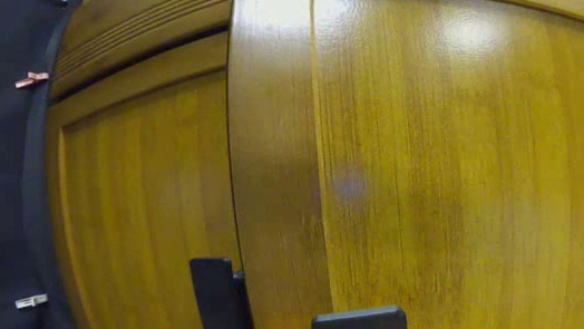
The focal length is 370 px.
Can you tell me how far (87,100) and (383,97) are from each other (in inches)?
11.23

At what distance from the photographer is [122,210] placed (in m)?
0.279

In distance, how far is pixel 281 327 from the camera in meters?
0.130

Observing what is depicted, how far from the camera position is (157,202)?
0.264 meters

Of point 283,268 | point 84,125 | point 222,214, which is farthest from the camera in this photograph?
point 84,125

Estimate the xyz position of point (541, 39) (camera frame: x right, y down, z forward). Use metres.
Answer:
(0.120, -0.083, 0.143)

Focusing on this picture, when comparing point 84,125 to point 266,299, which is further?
point 84,125

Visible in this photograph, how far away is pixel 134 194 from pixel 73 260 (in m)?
0.126

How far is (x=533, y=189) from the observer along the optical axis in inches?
5.56

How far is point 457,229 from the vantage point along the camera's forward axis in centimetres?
14.2

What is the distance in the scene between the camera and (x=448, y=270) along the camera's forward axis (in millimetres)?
141

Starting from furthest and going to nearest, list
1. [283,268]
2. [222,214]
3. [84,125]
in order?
1. [84,125]
2. [222,214]
3. [283,268]

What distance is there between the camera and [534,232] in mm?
140

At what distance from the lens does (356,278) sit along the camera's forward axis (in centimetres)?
14.1

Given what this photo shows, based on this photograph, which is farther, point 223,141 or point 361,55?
point 223,141

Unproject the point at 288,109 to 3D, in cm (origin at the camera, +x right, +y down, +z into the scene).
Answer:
(-0.2, -2.4, 13.8)

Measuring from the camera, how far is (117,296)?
0.929 ft

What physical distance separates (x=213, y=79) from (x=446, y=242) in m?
0.200

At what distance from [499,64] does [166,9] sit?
0.270 meters

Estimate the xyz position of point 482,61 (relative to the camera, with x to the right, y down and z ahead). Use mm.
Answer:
(85, -60, 147)

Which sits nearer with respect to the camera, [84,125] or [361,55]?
[361,55]

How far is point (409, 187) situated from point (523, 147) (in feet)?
0.204

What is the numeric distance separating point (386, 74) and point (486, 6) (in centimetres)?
7.1
